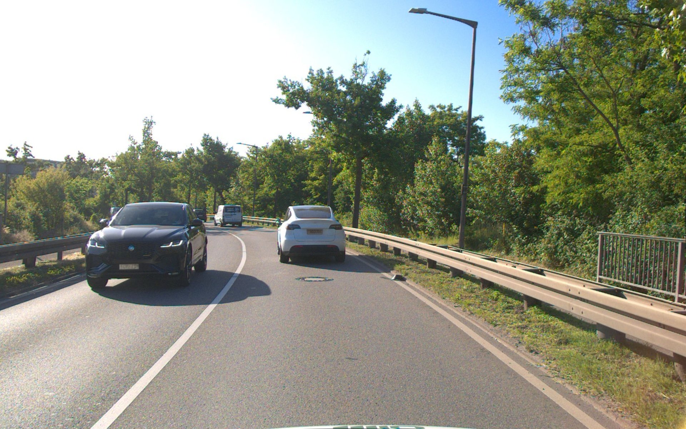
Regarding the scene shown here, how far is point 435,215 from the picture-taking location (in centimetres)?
3294

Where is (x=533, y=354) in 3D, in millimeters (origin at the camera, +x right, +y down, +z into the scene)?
(1923, 1425, 6001)

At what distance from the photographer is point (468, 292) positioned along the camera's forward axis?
9824 mm

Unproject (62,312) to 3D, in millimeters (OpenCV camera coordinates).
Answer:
(-4238, 1435, 8550)

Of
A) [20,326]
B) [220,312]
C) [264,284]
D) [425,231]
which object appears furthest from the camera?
[425,231]

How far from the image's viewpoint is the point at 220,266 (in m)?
15.6

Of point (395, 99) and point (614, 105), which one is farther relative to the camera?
point (395, 99)

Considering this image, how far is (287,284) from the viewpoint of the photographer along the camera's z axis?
1186 cm

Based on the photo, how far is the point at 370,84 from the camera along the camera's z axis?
88.6 ft

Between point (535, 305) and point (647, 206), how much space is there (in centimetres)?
558

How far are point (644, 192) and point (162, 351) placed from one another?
394 inches

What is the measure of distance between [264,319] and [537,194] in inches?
460

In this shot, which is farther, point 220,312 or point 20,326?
point 220,312

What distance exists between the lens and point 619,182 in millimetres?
13229

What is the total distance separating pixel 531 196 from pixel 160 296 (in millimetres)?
11463

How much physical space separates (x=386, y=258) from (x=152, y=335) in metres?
9.92

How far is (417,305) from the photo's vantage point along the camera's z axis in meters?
9.23

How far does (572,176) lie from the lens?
46.3 feet

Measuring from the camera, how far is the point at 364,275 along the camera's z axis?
1340cm

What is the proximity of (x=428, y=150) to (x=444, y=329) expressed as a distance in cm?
3182

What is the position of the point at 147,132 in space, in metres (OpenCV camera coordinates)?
(-20.13, -7.52, 57.69)

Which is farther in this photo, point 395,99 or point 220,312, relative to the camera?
point 395,99

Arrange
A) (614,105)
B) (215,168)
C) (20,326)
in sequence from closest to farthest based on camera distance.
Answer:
(20,326), (614,105), (215,168)
